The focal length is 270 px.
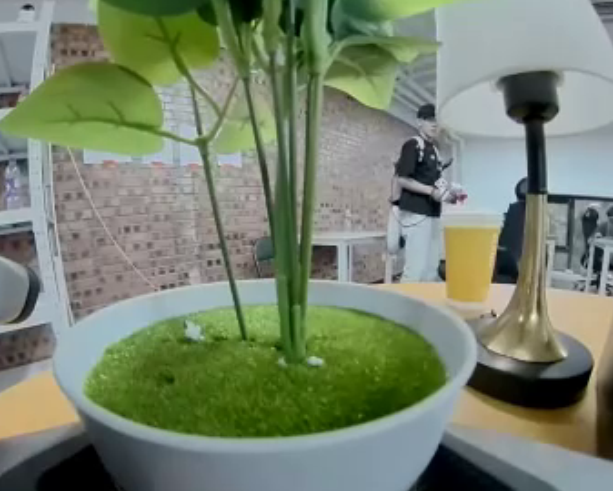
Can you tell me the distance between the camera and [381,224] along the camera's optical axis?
138.71 inches

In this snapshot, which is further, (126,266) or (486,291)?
(126,266)

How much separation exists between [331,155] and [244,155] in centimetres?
104.4

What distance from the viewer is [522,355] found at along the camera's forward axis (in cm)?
17.5

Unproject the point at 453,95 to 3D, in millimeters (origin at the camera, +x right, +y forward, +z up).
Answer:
(109, 187, 112)

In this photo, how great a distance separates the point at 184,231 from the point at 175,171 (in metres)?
0.425

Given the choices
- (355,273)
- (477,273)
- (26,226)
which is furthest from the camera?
(355,273)

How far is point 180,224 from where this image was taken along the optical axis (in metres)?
1.830

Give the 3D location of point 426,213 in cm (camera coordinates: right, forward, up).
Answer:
(91.5, 208.3, 25.6)

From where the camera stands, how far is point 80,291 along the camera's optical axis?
1.365 m

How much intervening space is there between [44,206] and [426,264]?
239.8 centimetres

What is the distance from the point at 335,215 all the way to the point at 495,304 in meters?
2.574

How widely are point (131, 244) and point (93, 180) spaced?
0.472 metres

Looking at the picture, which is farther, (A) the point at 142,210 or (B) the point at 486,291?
(A) the point at 142,210

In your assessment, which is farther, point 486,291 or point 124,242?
point 124,242

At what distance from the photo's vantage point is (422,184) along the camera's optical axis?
207.6 cm

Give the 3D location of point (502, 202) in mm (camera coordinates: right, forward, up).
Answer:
(3038, 3946, 733)

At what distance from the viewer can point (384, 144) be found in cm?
355.9

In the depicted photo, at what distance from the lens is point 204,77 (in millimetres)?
1891

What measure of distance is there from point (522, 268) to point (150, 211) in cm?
192.3

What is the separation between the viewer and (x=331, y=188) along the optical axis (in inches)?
113.39

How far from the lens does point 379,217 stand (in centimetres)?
348.5

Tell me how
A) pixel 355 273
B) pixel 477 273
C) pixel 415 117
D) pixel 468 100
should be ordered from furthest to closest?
pixel 415 117 → pixel 355 273 → pixel 477 273 → pixel 468 100
